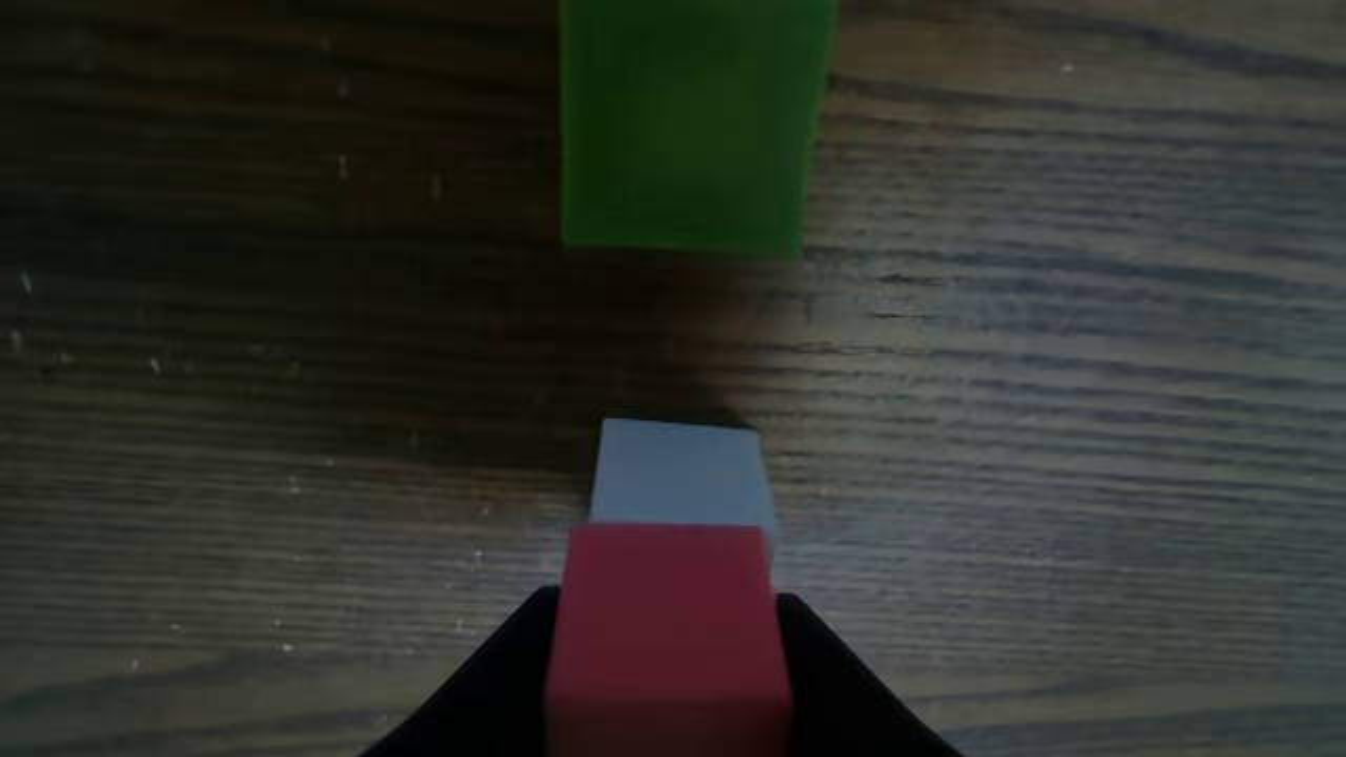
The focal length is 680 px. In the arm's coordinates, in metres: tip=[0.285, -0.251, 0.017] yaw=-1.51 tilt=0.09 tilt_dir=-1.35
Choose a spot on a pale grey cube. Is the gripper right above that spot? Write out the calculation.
Pale grey cube: pixel (678, 474)
Going straight down, the gripper lands at: (656, 511)
Error right in the image ≈ 0.003 m
Error up in the image ≈ 0.016 m
Image right, in the arm's axes = (cos(yaw), sin(yaw)) = (cos(-1.51), sin(-1.51)) = (0.061, -0.998)
Image up, in the arm's axes = (-sin(yaw), cos(yaw)) = (0.998, 0.061)
Move = error right × image right + error up × image up = 0.003 × (0.061, -0.998) + 0.016 × (0.998, 0.061) = (0.016, -0.002) m
Target = tip + move = (0.285, -0.251) + (0.016, -0.002) = (0.301, -0.253) m
Distance to move = √(0.016² + (-0.002)²) = 0.016 m
Lined up (within 0.02 m)? 0.016 < 0.02, so yes
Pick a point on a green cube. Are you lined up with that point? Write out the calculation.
Green cube: pixel (695, 114)
Going straight down, the gripper lands at: (656, 511)
Error right in the image ≈ 0.004 m
Error up in the image ≈ 0.068 m
Image right, in the arm's axes = (cos(yaw), sin(yaw)) = (cos(-1.51), sin(-1.51)) = (0.061, -0.998)
Image up, in the arm's axes = (-sin(yaw), cos(yaw)) = (0.998, 0.061)
Move = error right × image right + error up × image up = 0.004 × (0.061, -0.998) + 0.068 × (0.998, 0.061) = (0.068, 0.000) m
Target = tip + move = (0.285, -0.251) + (0.068, 0.000) = (0.353, -0.251) m
Distance to move = √(0.068² + 0.000²) = 0.068 m
Lined up (within 0.02 m)? 0.068 ≥ 0.02, so no
